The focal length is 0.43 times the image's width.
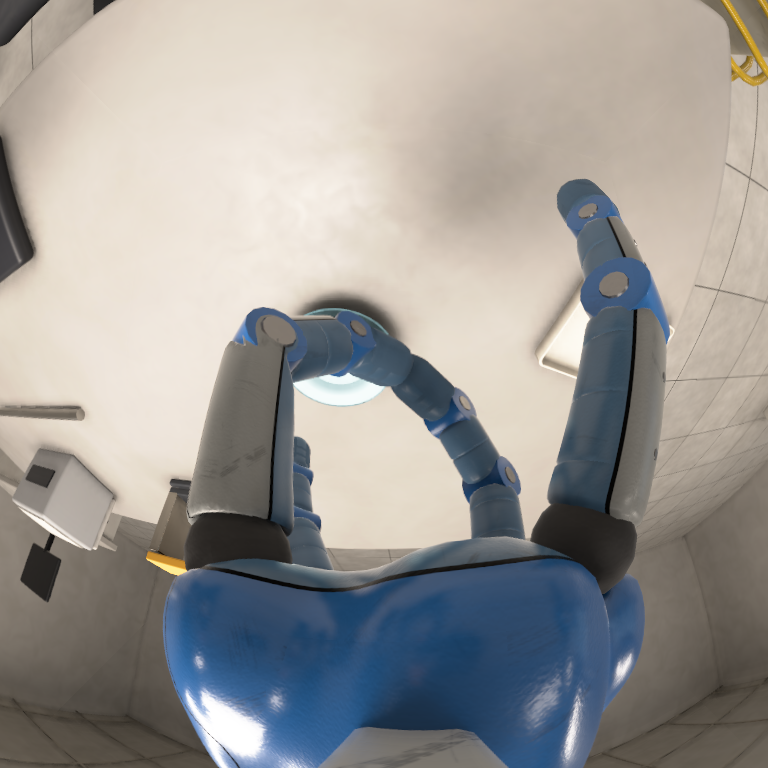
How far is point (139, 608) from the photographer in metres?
3.688

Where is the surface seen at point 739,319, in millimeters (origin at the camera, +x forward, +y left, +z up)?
(1039, -2006, 364)

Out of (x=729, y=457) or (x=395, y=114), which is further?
(x=729, y=457)

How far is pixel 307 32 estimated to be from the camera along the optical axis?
127 mm

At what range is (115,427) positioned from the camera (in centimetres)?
43.1

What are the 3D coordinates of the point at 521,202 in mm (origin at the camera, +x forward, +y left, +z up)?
(215, -108, 142)

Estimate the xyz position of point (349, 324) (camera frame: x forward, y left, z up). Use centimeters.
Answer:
(10.2, 1.1, 1.9)

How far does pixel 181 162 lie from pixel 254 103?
7.8 centimetres

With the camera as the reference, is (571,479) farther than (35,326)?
No

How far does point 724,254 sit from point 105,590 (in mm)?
7449

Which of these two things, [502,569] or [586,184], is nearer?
[502,569]

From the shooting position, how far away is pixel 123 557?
3.732m

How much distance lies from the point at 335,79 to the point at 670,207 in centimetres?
30.6

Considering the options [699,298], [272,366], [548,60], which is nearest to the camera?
[272,366]

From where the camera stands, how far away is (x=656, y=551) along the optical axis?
4.006 metres

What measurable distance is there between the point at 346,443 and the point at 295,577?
38.9 cm

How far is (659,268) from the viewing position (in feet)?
0.770

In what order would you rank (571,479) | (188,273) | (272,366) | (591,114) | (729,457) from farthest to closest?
(729,457) > (188,273) > (591,114) > (272,366) > (571,479)

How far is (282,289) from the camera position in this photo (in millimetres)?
274

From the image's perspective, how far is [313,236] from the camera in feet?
0.792

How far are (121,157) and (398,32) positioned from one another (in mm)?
246

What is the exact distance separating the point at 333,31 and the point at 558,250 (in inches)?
9.81

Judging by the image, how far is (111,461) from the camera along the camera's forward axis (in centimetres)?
51.7
